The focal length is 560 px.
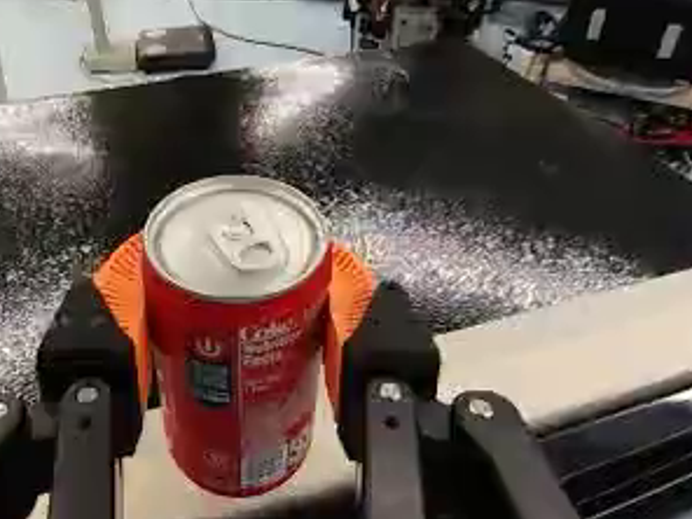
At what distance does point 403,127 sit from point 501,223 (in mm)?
126

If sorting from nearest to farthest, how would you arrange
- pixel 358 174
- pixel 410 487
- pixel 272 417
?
pixel 410 487, pixel 272 417, pixel 358 174

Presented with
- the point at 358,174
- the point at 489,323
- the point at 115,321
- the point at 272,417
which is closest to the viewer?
the point at 115,321

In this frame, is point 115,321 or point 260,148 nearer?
point 115,321

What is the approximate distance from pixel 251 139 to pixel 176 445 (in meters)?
0.275

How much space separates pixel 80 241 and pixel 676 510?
12.68 inches

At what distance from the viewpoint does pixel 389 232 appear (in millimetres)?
352

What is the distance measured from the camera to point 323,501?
0.238 metres

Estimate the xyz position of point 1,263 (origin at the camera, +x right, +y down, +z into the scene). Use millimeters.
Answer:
(-209, 4, 316)

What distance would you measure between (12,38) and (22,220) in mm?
2973

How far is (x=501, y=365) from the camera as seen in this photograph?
28.5 centimetres

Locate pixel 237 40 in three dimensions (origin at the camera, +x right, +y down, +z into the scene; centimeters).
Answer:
(-53.1, -108.8, 262.2)

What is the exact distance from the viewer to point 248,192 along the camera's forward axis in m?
0.177

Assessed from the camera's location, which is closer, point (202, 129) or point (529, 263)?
point (529, 263)

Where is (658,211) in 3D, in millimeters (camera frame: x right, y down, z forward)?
(189, -33, 383)

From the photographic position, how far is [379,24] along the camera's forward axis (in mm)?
2310

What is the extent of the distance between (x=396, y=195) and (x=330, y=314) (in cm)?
22.7

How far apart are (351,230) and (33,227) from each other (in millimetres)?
205

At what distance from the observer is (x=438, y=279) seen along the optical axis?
327 mm

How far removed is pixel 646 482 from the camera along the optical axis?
277 mm

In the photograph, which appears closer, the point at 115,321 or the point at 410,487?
the point at 410,487

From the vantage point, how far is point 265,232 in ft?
0.540

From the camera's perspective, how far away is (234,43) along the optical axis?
260.1cm
